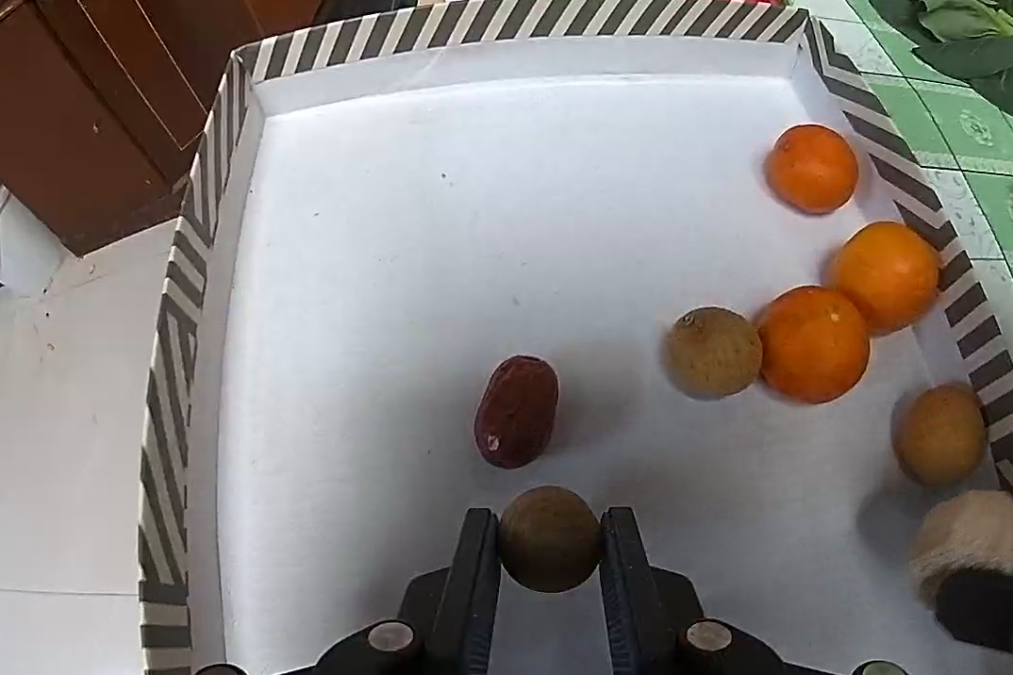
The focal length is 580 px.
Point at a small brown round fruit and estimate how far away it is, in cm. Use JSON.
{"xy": [546, 529], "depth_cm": 10.9}
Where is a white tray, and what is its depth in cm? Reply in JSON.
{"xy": [421, 197], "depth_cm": 18.0}
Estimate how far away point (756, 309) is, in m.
0.166
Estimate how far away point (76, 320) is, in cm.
109.5
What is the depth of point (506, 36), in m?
0.184
